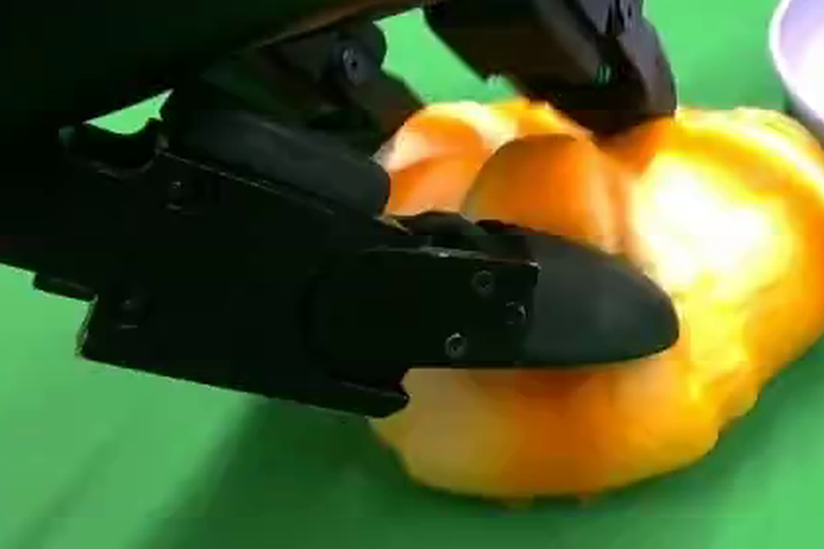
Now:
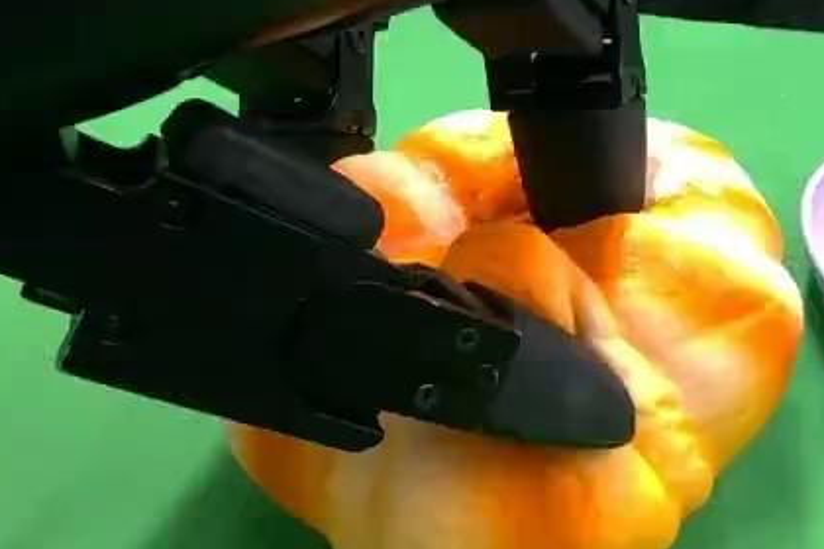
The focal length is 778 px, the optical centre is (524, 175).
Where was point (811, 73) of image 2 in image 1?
out of view
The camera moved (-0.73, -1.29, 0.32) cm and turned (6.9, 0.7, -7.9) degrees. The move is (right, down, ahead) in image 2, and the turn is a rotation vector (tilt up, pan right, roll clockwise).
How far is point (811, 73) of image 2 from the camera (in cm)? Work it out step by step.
In image 1: out of view, so can't triangulate
Depth by eye: about 42.6 cm
